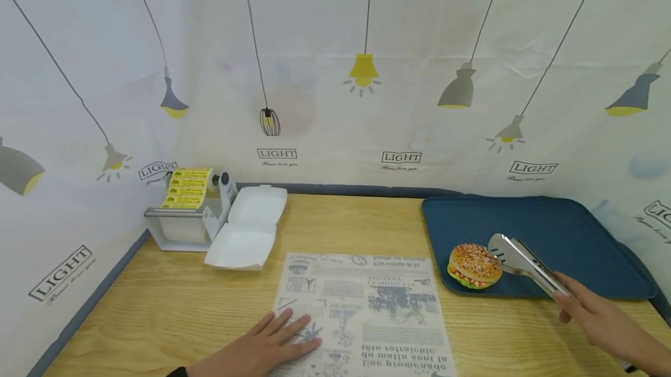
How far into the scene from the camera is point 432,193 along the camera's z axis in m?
0.709

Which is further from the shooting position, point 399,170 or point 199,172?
point 399,170

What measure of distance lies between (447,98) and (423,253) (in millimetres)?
351

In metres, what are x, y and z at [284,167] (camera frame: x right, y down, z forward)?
(-0.126, -0.057, 0.677)

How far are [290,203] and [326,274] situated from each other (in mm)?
233

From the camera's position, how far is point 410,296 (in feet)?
1.623

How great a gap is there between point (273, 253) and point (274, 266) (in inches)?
1.22

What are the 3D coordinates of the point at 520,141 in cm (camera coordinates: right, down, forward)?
(38.1, -10.7, 56.0)

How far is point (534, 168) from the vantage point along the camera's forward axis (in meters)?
0.599

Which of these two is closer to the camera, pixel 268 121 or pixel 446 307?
pixel 446 307

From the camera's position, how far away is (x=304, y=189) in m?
0.718

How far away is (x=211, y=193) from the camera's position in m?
0.588

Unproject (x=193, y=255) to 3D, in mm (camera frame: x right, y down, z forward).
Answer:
(-303, 159, 581)

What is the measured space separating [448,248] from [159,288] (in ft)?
1.906

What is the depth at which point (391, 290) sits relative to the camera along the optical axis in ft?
1.657

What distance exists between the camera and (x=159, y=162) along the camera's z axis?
60.9cm

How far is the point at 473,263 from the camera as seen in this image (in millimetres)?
473

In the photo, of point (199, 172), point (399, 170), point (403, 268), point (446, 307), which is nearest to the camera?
point (446, 307)

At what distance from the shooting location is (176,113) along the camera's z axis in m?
0.536

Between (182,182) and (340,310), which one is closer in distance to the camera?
(340,310)

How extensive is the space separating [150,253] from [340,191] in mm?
460

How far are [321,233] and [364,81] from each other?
35.8 cm

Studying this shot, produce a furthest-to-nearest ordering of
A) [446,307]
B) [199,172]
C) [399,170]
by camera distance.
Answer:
[399,170] > [199,172] > [446,307]
